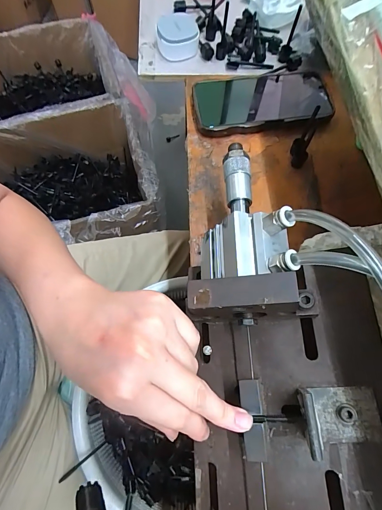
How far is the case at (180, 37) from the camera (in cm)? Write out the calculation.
Opposite edges: (177, 12), (177, 62)
True size ≈ 6.7 cm
Size in pixels = 62 − 12 = 50 px
Focal length ≈ 290 px
Depth = focal length × true size / size in pixels = 290 × 6.7 / 50 = 38.9 cm
